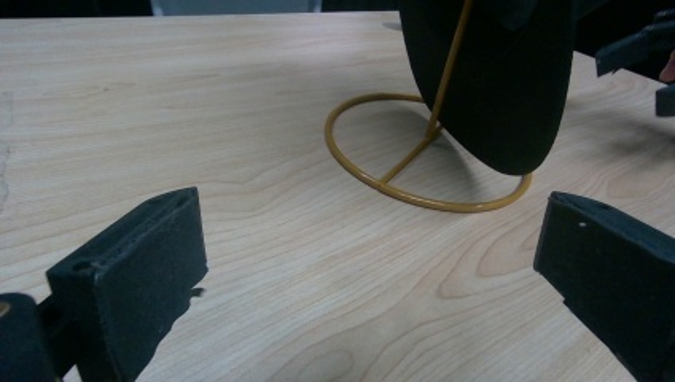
Give me the depth of the spot at pixel <269, 190>. Use millimetres. Answer in a sentence. -> It's about 210 mm away.
Give me the range from the camera to the spot at pixel <166, 167>. Use millimetres. Tell me briefly. -> Close to 214 mm.
Between the spot at pixel <288, 330> and the spot at pixel <532, 183>, what's the distance? Use millimetres. Tell me briefly. -> Somewhere around 202 mm.
